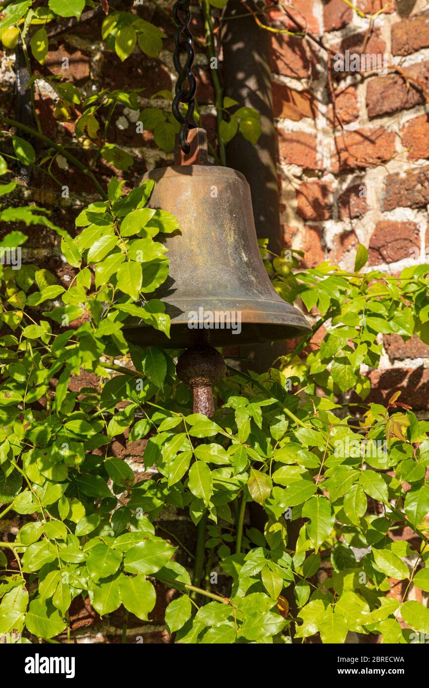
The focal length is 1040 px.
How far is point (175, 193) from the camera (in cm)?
141.9
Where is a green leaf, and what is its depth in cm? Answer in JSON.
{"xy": [319, 519], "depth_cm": 136.1}
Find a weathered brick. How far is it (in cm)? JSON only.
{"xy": [135, 73], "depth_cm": 189.4}
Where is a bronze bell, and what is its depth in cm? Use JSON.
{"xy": [213, 264], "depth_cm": 140.1}
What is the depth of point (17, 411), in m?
1.458
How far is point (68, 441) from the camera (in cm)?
137.5
